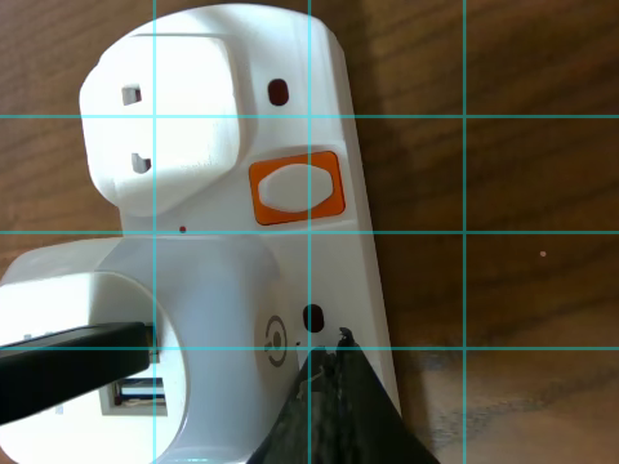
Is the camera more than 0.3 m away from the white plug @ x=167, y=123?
no
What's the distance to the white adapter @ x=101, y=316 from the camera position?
0.076 m
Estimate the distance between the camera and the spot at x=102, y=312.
0.076 m
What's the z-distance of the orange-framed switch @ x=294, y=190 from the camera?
0.101 m
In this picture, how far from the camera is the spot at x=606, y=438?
0.100 m
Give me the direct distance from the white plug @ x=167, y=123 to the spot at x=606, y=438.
0.134 m
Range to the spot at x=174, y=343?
0.071 m
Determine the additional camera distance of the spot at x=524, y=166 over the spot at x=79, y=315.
0.026 m
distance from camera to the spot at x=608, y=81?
0.098 m
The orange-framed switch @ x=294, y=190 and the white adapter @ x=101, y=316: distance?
0.049 m
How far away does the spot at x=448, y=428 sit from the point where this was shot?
0.113 m
